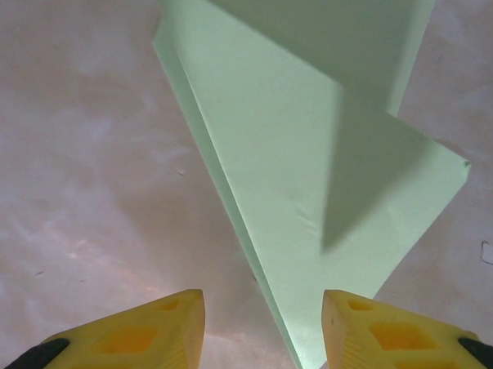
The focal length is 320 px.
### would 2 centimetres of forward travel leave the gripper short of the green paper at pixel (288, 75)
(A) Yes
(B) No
(A) Yes

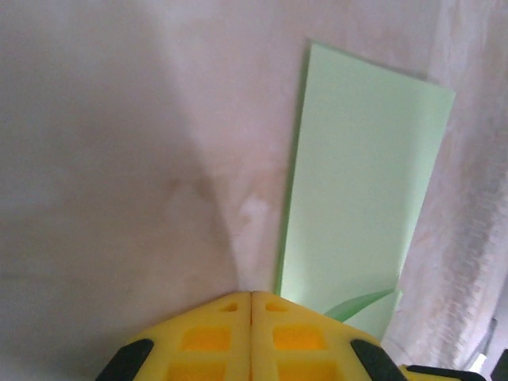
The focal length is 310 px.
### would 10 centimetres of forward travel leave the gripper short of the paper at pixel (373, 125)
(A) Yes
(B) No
(B) No

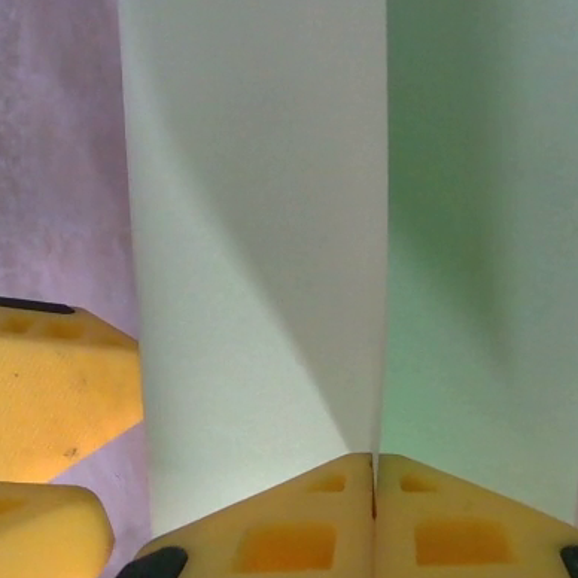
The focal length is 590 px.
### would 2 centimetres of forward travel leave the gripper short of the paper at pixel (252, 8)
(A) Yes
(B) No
(A) Yes

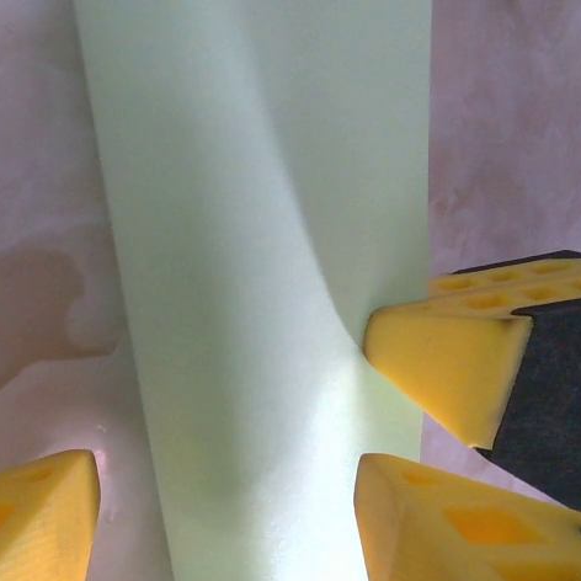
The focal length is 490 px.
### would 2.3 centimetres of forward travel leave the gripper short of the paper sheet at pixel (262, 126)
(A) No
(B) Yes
(B) Yes

